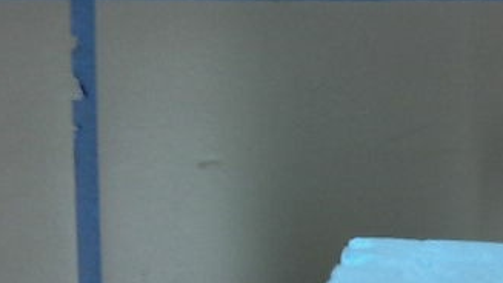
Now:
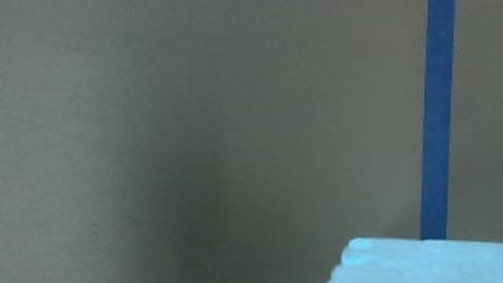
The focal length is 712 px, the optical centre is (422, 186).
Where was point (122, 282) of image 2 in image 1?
out of view
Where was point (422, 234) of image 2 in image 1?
out of view
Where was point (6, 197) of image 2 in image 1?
[156, 265]
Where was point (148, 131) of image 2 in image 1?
[274, 209]
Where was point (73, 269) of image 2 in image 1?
out of view
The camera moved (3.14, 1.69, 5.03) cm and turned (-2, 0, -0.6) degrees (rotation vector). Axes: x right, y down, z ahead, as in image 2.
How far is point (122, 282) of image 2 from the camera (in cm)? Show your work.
Same point in image 1: out of view, so can't triangulate
Depth by eye ≈ 24.5 cm
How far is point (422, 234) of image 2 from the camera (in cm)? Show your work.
Same point in image 1: out of view, so can't triangulate
Depth by eye ≈ 25.2 cm
